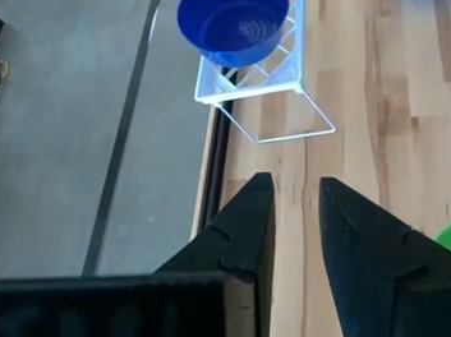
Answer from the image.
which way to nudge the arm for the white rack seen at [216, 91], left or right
I'm going with left.
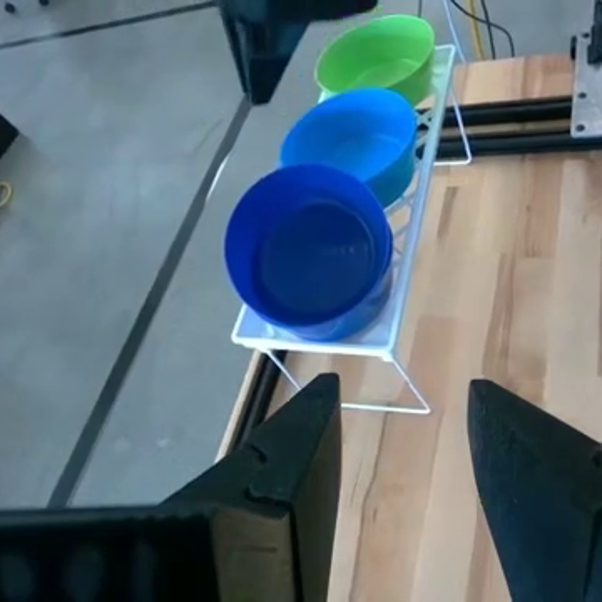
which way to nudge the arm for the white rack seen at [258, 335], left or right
I'm going with left.
